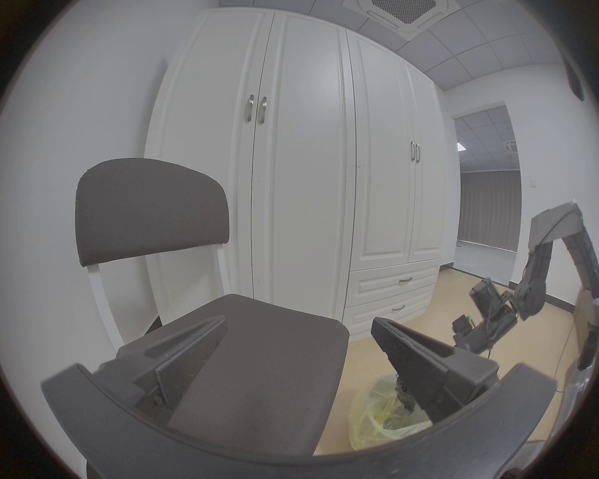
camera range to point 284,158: 52 cm
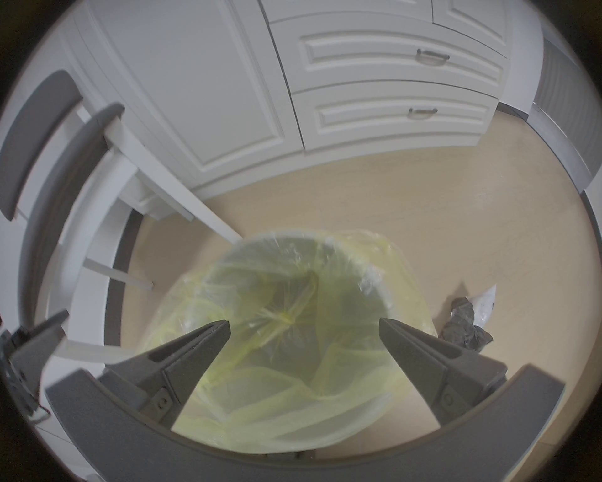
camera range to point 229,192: 60 cm
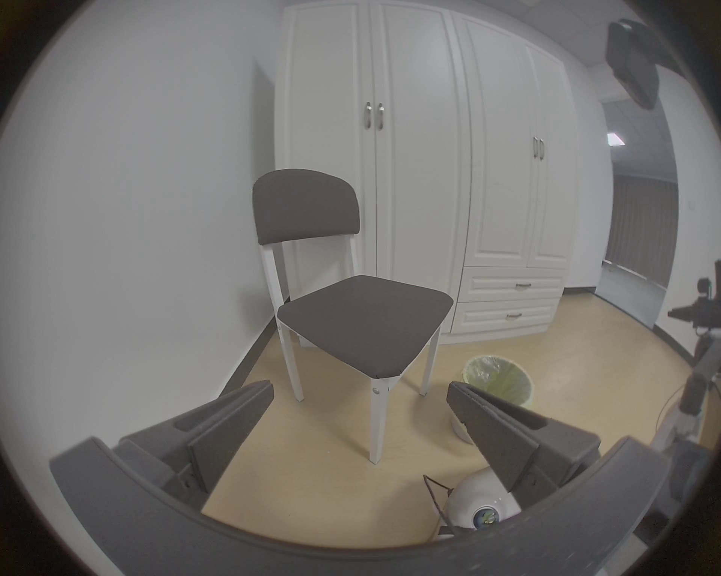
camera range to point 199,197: 52 cm
